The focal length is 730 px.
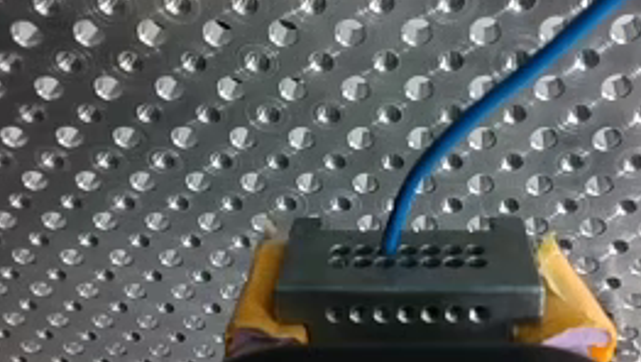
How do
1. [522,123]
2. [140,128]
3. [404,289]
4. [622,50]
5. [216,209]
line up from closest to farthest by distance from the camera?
[404,289]
[622,50]
[522,123]
[140,128]
[216,209]

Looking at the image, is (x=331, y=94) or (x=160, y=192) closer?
(x=331, y=94)

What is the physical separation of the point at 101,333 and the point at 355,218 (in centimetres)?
13.9

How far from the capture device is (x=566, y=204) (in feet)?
0.83

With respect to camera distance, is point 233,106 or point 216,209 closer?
point 233,106

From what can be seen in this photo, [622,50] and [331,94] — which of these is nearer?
[622,50]

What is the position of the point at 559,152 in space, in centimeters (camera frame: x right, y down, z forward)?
(7.9, -0.9, 23.7)

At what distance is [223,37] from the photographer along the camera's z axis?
227 mm

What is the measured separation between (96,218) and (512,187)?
0.16 m

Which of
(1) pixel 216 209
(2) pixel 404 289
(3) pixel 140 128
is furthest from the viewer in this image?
(1) pixel 216 209

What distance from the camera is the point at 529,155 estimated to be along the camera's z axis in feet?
0.79

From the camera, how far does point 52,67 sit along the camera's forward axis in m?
0.24

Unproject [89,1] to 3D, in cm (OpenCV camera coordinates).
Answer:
(-6.8, -5.3, 22.6)

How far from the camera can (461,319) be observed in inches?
4.38

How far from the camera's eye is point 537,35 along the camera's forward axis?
0.21 metres

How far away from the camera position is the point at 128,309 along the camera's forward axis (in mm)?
325

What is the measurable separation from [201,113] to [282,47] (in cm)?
4.0

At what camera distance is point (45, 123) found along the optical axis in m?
0.26

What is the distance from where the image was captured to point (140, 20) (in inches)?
8.97

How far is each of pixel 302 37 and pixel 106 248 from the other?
0.427ft

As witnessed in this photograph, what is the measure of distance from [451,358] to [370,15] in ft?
0.49

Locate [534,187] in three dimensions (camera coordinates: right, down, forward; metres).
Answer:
(0.074, 0.002, 0.250)

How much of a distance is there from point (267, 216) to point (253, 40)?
0.245ft
